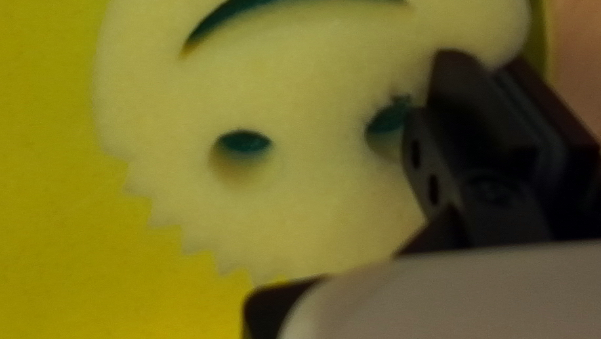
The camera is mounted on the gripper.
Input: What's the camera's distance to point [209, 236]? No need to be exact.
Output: ~17 cm
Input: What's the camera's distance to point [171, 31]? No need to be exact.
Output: ~14 cm
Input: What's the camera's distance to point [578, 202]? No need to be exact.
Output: ~12 cm
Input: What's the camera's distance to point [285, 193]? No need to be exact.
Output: ~17 cm
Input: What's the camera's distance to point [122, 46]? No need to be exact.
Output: ~14 cm
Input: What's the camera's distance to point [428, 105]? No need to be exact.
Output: ~16 cm
